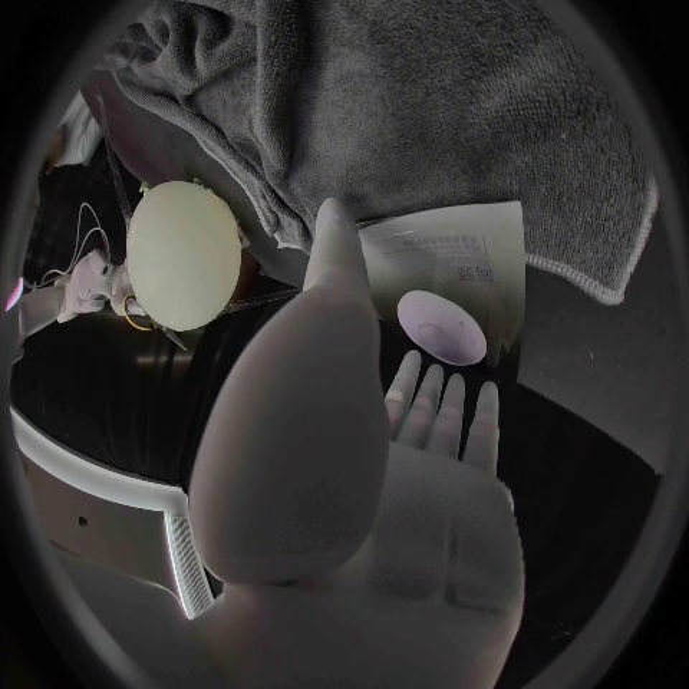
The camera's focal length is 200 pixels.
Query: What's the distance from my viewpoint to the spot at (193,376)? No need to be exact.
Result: 1.04 m.
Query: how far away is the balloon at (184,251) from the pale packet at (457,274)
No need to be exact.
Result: 0.28 m.
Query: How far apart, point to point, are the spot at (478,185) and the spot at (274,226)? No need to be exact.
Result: 0.19 m.
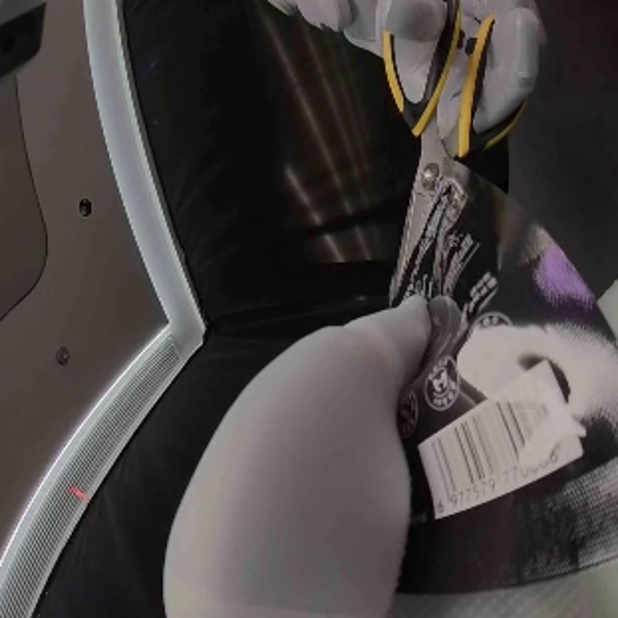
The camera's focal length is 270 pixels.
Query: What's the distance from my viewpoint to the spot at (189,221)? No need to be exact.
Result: 1.24 m.
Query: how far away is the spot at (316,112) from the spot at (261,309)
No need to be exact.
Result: 0.76 m.
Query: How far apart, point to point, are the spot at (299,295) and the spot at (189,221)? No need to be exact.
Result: 0.60 m.
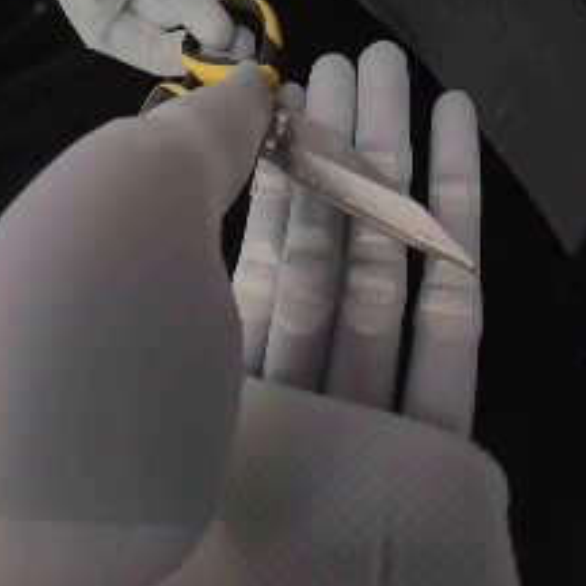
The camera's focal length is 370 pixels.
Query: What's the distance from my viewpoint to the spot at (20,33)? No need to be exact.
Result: 0.79 m.
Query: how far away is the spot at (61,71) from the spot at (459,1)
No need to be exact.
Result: 0.95 m.
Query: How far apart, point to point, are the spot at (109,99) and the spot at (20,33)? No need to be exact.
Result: 0.50 m.
